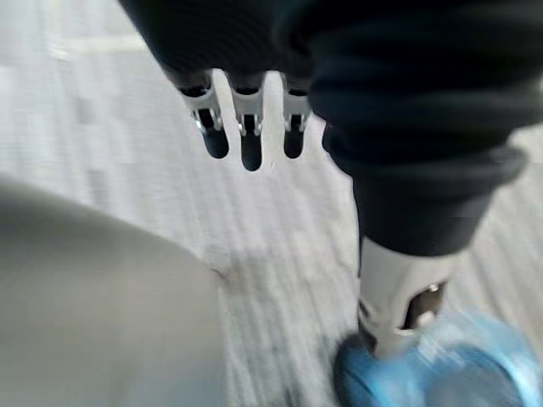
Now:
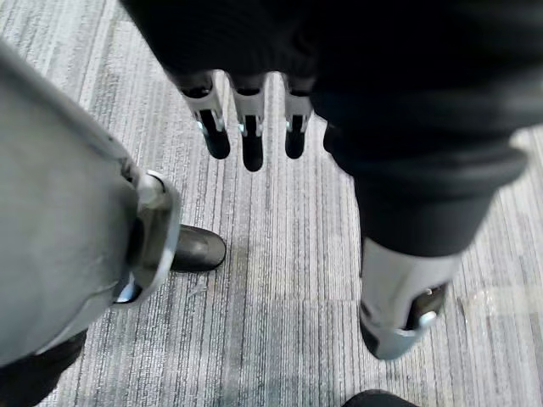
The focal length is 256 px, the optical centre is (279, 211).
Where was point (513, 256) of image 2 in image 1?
hidden
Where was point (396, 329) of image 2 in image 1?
on the gripper
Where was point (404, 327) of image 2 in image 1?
on the gripper
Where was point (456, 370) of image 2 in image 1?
hidden
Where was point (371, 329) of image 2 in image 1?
on the gripper
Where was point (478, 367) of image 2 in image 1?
hidden
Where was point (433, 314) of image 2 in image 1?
on the gripper
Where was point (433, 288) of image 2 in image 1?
on the gripper
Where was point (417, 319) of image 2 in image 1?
on the gripper
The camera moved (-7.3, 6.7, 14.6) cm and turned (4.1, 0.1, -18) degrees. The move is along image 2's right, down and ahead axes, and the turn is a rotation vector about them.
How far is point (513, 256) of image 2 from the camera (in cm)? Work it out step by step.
Match in image 1: hidden, so can't triangulate
Estimated depth ≈ 54.3 cm
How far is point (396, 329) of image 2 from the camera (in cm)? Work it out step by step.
Match in image 1: it moves with the camera, so can't triangulate
Estimated depth ≈ 7.5 cm
